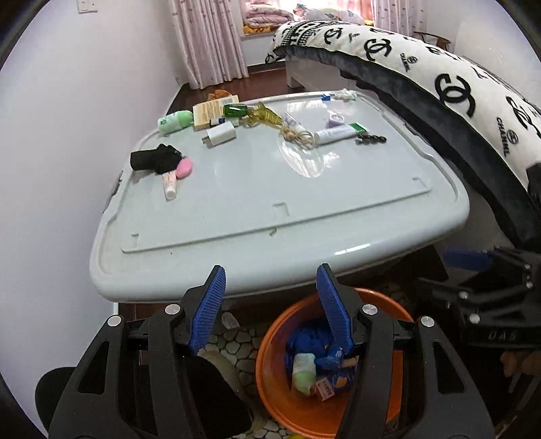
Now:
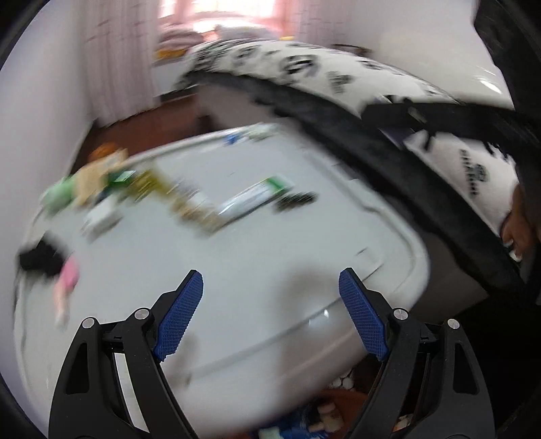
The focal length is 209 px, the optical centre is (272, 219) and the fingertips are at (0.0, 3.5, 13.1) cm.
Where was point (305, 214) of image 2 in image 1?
[376, 149]
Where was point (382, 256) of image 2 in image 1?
[431, 185]
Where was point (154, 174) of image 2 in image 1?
[265, 111]
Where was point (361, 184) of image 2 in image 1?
[421, 140]
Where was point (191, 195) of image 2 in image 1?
[293, 126]
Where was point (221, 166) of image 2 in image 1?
[316, 113]
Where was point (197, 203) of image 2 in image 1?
[298, 131]
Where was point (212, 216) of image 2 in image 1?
[309, 140]
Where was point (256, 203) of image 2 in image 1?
[342, 136]
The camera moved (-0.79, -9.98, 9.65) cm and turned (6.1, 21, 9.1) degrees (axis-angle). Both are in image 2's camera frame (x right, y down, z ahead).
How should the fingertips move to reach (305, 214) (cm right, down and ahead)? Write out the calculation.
Same point in image 1: (376, 149)
Lens distortion: too large to triangulate
Estimated depth ≈ 28.2 cm
Right of the camera = (x − centre x) × depth ÷ focal length = (305 − 272) × 28.2 ÷ 209 = 4.5 cm
Down from the camera = (y − centre y) × depth ÷ focal length = (214 − 219) × 28.2 ÷ 209 = -0.7 cm
From the fingertips = (right, down, depth) − fingertips = (4.5, -0.7, 28.2) − (0.0, 3.5, 13.1) = (4.5, -4.2, 15.1) cm
Between the fingers? no
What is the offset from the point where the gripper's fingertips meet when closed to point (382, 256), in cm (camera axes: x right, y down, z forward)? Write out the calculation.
Same point in image 1: (431, 185)
Lens distortion: too large to triangulate
Estimated depth ≈ 24.0 cm
Right of the camera ≈ 14.3 cm
Down from the camera ≈ 4.8 cm
From the fingertips = (right, down, depth) − fingertips = (14.3, 4.8, 24.0) − (0.0, 3.5, 13.1) = (14.3, 1.3, 10.9) cm
Between the fingers? no
